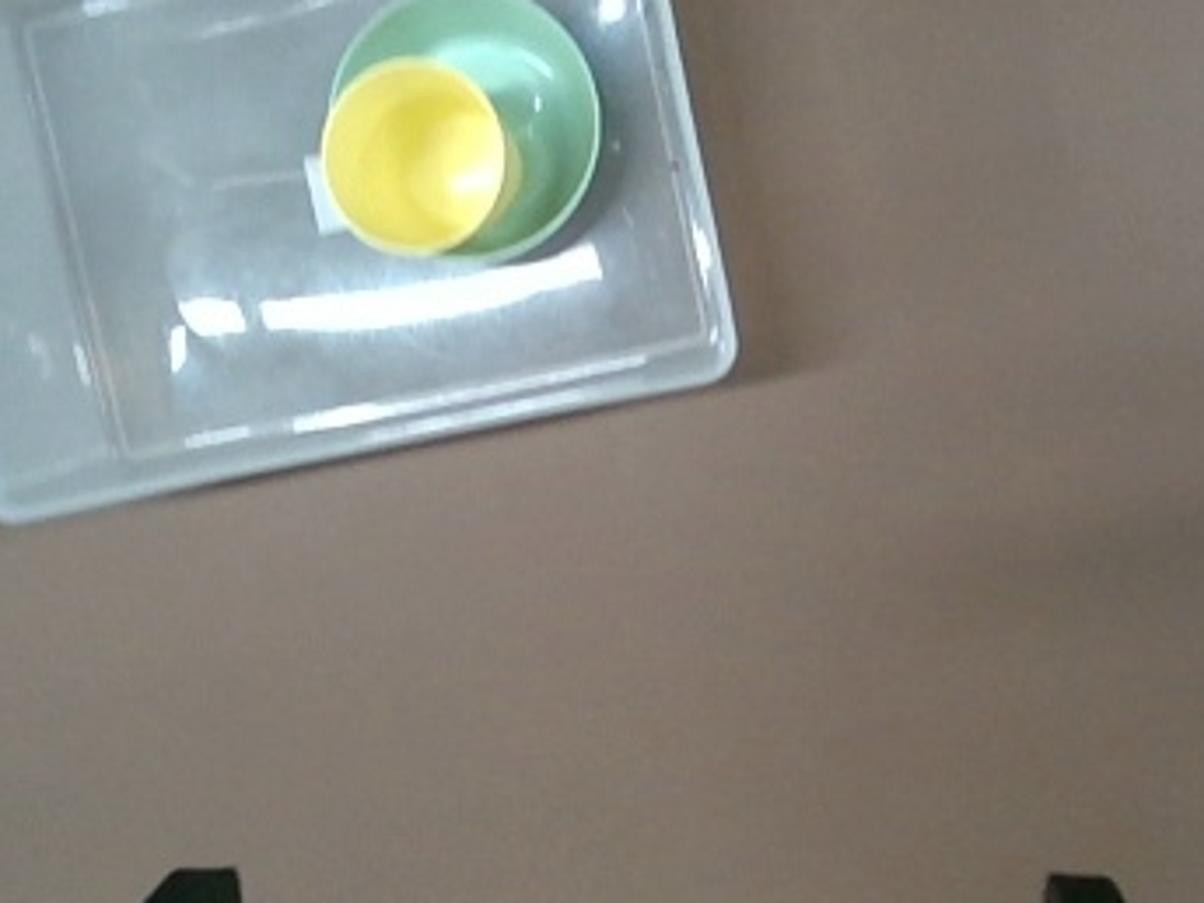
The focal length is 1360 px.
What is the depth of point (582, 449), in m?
0.648
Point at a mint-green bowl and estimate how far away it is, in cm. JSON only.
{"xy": [481, 29], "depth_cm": 62.7}
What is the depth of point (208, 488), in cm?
65.8
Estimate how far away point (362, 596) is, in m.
0.660
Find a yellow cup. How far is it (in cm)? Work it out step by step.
Position in the image: (418, 159)
Opposite edges: (371, 68), (459, 244)
Span in the image = √((459 − 371)² + (244 − 68)²) = 197 px
Real span ≈ 7.7 cm
Depth = focal length × real span ÷ span in the image = 1360 × 7.7 ÷ 197 = 53.2 cm
